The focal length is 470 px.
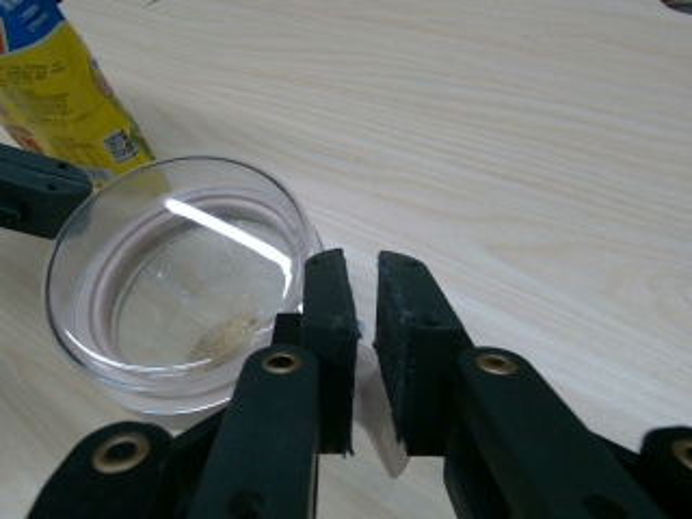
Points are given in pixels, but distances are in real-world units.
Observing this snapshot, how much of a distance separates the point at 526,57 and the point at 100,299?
1.061ft

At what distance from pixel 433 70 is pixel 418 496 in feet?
0.910

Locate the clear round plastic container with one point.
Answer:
[174,282]

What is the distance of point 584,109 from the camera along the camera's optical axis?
0.988 feet

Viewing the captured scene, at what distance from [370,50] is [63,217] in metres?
0.278

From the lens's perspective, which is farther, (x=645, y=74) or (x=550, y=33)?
(x=550, y=33)

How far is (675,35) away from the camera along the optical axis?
1.093ft

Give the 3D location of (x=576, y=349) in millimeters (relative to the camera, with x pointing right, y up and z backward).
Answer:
(103, -40, -216)

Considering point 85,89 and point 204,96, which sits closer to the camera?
point 85,89

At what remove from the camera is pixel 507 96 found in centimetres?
31.5

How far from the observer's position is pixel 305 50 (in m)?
0.370

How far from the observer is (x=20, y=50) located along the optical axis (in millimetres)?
214

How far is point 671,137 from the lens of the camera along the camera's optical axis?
281mm

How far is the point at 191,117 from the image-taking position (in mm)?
338

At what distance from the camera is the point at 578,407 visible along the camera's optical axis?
7.93 inches

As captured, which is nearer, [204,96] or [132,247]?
[132,247]

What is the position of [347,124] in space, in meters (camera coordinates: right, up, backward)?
(0.000, 0.091, -0.315)

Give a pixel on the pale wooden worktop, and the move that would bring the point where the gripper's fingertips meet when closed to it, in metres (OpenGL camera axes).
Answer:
(565, 139), offset (0.129, 0.081, -0.176)

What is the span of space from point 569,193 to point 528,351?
0.330 feet
